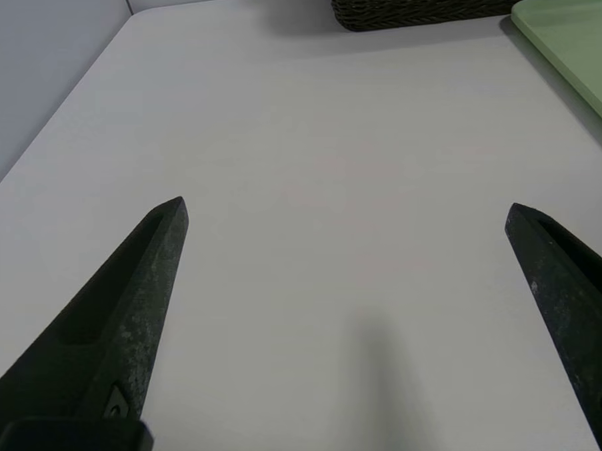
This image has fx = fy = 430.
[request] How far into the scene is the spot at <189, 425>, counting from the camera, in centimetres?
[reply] 17.5 centimetres.
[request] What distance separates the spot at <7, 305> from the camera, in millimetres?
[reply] 236 millimetres.
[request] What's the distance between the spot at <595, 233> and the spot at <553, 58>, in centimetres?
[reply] 17.9 centimetres.
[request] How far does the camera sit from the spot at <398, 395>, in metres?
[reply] 0.172 metres.
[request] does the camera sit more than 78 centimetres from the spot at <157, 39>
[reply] Nope.
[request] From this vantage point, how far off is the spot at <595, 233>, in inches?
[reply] 8.5 inches.
